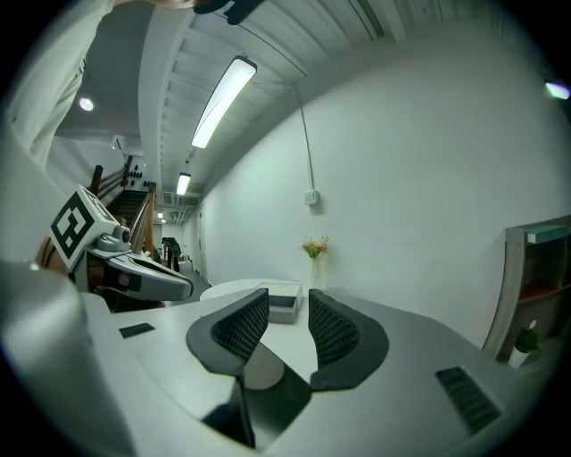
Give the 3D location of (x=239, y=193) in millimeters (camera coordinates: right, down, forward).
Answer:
(-593, -407, 1615)

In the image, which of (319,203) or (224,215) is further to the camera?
(224,215)

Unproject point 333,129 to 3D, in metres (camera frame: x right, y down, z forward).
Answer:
(0.295, -0.615, 0.739)

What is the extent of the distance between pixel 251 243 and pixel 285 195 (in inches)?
26.35

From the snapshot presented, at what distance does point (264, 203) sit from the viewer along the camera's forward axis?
1.23 meters

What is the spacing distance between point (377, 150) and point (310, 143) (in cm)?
47.2

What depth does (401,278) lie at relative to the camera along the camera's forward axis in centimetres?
49.3

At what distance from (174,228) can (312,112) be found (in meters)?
5.67

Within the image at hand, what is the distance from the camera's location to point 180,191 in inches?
101.31

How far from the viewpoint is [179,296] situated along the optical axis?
0.412 ft

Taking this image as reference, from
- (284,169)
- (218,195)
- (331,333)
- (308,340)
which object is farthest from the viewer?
(218,195)

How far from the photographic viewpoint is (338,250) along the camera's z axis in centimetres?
73.5

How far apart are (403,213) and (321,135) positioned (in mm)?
695

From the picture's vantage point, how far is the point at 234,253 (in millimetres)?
1723

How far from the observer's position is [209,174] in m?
2.70

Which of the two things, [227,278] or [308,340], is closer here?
[308,340]

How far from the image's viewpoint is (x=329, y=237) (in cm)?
77.8

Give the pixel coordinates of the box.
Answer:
(284,302)
